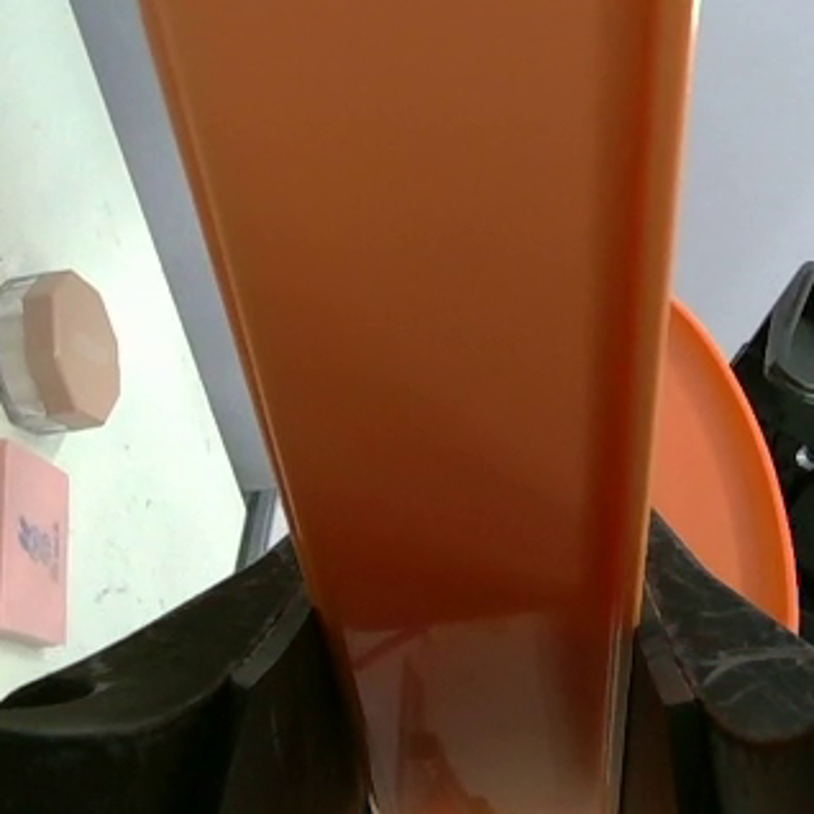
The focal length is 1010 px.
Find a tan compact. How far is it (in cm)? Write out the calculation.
Position in the image: (52, 346)
Edges: (38, 274), (64, 430)
Apparent size = √((64 - 38)² + (430 - 274)²) = 158 px
Physical size ≈ 6.6 cm
Depth = focal length · physical size / apparent size = 1010 · 6.6 / 158 = 42.2 cm
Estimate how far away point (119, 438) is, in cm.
52.7
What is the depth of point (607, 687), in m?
0.11
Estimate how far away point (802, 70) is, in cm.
68.6
